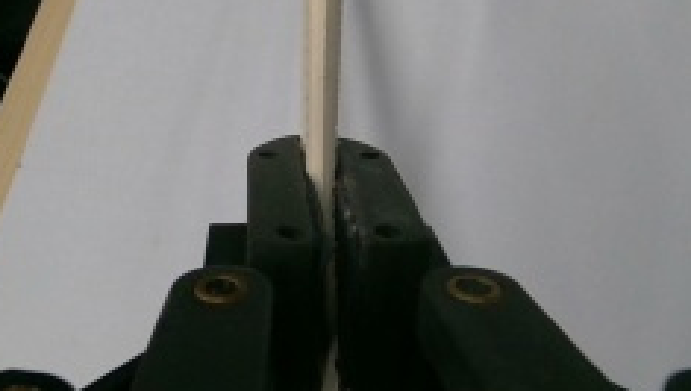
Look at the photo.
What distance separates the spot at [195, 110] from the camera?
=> 11.1 in
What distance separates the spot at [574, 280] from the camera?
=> 6.9 in
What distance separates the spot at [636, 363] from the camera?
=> 6.3 in
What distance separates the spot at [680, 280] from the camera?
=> 6.4 in
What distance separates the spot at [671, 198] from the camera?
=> 6.7 in
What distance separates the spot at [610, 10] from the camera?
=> 7.7 in
